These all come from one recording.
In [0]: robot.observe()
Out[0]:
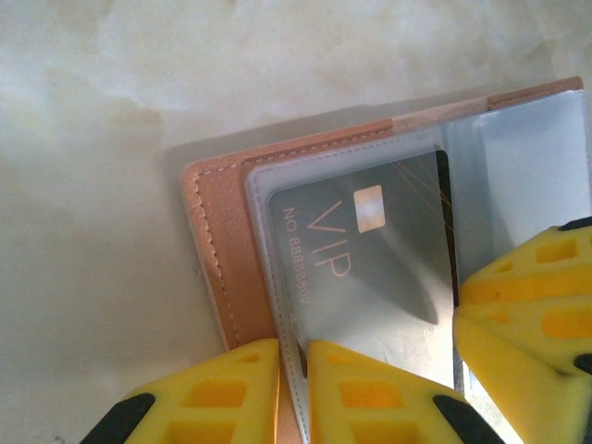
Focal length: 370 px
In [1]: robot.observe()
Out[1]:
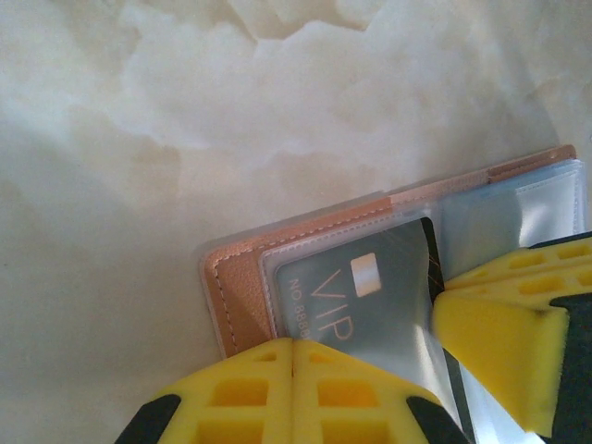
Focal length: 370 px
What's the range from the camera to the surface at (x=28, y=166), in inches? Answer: 2.7 in
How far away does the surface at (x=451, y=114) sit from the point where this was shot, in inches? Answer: 4.8 in
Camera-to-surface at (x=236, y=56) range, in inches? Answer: 3.4 in
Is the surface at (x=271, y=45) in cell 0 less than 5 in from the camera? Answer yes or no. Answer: Yes
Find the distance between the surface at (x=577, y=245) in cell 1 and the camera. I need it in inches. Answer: 4.2 in
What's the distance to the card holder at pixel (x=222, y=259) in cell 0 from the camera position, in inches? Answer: 3.4 in
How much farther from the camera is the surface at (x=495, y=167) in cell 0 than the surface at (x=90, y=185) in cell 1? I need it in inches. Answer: 1.7 in
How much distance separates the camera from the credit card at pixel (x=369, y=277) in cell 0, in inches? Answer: 3.9 in
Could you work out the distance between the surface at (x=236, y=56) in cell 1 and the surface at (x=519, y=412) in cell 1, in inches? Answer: 4.3 in
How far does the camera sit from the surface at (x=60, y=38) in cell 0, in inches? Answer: 2.9 in
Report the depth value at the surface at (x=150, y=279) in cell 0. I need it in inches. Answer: 3.3 in
